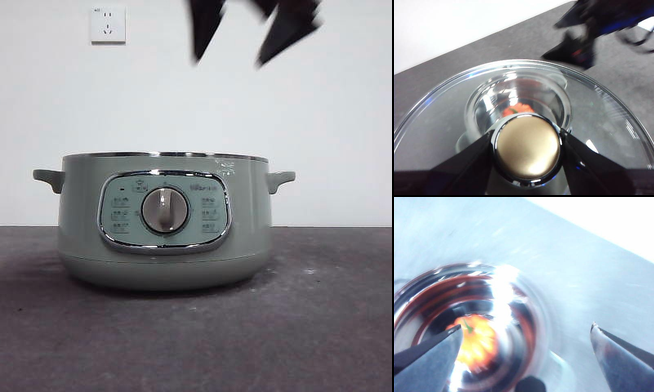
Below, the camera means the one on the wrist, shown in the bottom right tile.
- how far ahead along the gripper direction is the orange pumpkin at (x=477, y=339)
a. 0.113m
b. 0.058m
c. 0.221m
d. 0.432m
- a
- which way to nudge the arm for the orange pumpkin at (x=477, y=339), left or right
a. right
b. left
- b
